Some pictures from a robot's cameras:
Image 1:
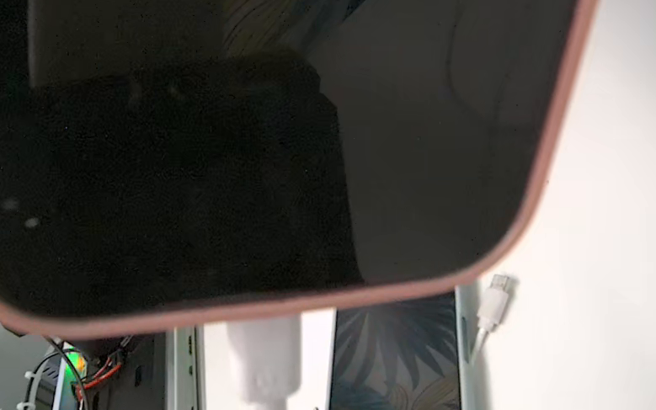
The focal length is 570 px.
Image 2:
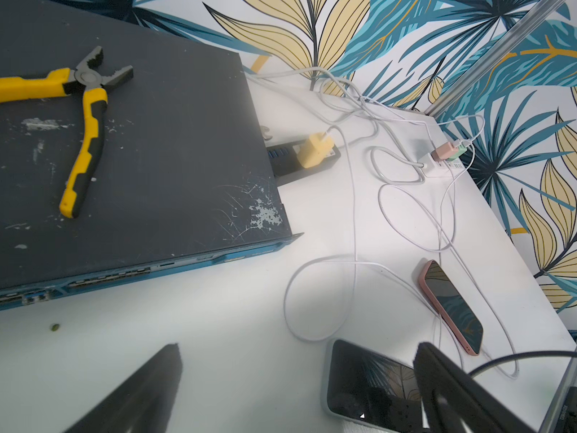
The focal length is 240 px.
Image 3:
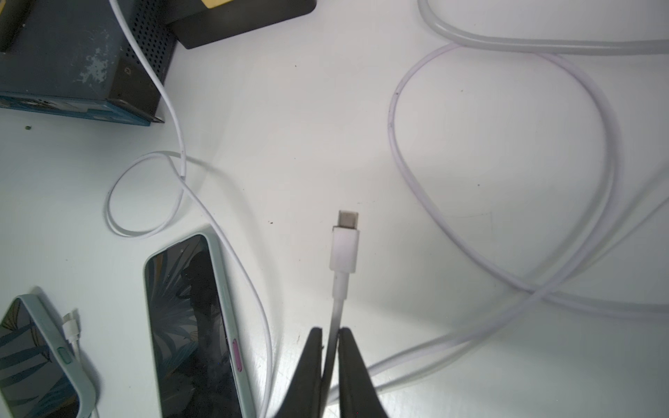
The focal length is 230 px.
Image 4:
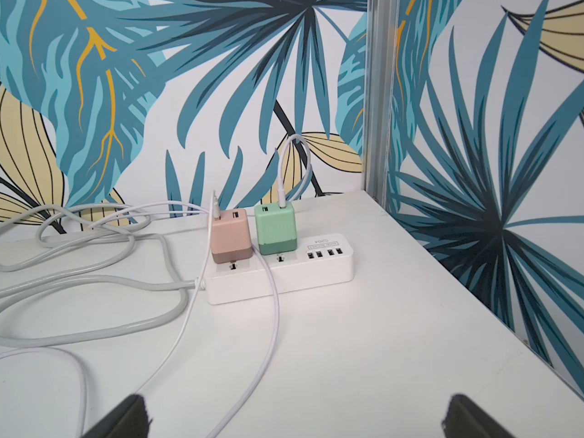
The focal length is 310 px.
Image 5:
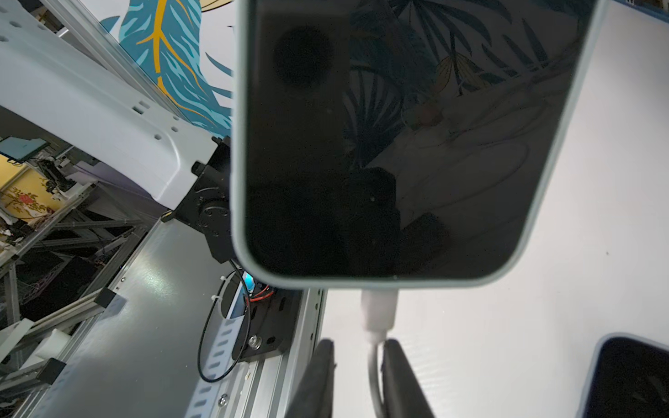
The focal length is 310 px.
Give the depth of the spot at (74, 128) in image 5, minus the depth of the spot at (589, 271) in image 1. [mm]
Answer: -45
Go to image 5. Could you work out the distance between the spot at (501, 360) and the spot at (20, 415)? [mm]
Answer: 733
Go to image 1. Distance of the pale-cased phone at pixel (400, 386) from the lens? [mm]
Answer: 271
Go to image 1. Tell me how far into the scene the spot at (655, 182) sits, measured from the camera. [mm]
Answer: 272
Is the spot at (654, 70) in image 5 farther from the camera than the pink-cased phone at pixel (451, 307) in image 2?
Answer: no
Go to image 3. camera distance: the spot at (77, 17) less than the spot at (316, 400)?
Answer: no
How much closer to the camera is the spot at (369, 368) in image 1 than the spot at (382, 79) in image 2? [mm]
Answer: 350
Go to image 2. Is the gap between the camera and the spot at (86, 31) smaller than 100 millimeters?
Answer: no
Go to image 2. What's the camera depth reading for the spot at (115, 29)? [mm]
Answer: 293
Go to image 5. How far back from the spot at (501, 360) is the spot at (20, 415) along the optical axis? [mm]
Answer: 367
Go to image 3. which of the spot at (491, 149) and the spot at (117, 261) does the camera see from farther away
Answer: spot at (117, 261)
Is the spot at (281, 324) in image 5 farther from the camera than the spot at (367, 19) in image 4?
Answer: no
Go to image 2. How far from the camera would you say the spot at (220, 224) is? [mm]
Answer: 261
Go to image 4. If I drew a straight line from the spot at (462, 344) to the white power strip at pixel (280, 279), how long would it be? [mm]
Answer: 177
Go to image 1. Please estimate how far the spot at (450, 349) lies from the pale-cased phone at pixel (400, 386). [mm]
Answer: 28
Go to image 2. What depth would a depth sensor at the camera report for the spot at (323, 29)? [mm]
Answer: 463
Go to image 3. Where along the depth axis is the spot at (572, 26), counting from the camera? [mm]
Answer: 167
